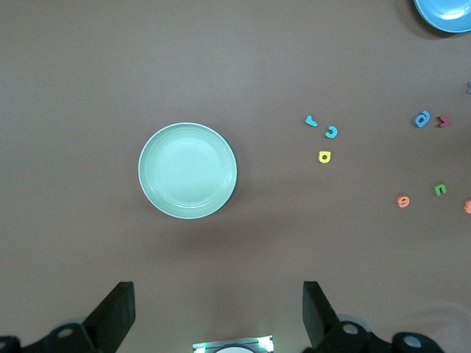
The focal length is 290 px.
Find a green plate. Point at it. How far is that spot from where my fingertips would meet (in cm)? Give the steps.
Where the fingertips would meet: at (219, 287), depth ~ 16.4 cm
Green plate: at (187, 161), depth ~ 59.4 cm
Forward = object depth - fingertip depth = 59.4 - 16.4 = 43.0 cm
Right of the fingertips ~ -9.5 cm
Down from the fingertips ~ -10.0 cm
Straight-line distance = sqrt(forward**2 + right**2 + down**2) = sqrt(43.0**2 + (-9.5)**2 + (-10.0)**2) = 45.2 cm
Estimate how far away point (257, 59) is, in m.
0.57
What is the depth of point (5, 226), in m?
0.60
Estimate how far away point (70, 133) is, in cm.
57.5
